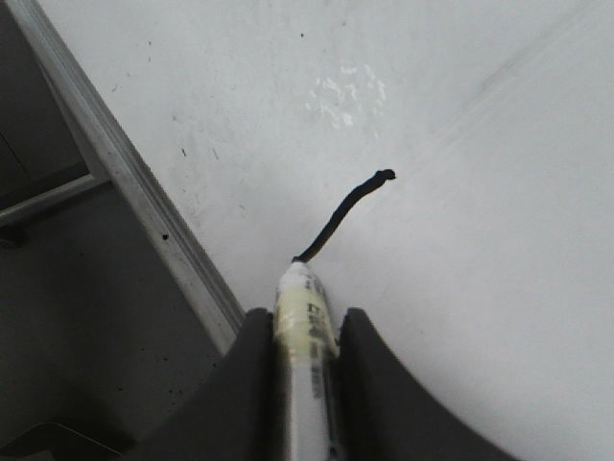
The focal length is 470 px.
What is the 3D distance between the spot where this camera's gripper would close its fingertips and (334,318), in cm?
6.0

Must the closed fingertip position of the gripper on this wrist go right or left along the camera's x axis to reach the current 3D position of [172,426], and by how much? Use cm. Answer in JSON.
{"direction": "left", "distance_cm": 2.1}

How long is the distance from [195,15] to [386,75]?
101 millimetres

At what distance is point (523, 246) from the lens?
0.144 m

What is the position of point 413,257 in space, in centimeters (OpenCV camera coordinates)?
(3.5, 1.3, 16.1)

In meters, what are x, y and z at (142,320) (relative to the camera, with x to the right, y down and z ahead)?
(-0.405, 0.240, 1.135)

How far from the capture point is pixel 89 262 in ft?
3.920

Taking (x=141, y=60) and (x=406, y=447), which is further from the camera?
(x=141, y=60)

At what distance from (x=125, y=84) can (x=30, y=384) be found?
1.109 m

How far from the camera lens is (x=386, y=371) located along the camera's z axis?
8.5cm

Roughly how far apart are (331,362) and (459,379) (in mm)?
64

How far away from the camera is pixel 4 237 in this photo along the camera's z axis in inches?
46.98

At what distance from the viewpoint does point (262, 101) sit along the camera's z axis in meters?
0.194

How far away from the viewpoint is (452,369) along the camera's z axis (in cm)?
15.4

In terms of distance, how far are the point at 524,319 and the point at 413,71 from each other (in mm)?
88

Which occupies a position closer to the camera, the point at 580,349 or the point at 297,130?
the point at 580,349

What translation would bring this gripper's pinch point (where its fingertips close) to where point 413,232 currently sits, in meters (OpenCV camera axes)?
(0.034, -0.028, 0.044)

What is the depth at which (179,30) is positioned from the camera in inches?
8.61

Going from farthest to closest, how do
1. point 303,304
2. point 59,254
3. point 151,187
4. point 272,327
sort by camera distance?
point 59,254 → point 151,187 → point 303,304 → point 272,327

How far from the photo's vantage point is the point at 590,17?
13.6 centimetres

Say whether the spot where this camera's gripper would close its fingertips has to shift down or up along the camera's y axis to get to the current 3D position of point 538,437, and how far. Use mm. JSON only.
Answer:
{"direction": "down", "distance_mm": 33}

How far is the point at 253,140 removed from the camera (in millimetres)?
196

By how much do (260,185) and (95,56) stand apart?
0.428 feet

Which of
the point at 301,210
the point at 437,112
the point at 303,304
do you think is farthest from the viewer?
the point at 301,210

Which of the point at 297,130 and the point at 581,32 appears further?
the point at 297,130

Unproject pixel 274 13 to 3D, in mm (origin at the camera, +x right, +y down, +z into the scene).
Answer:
(-15, -84, 192)

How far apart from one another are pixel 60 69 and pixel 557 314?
266 mm
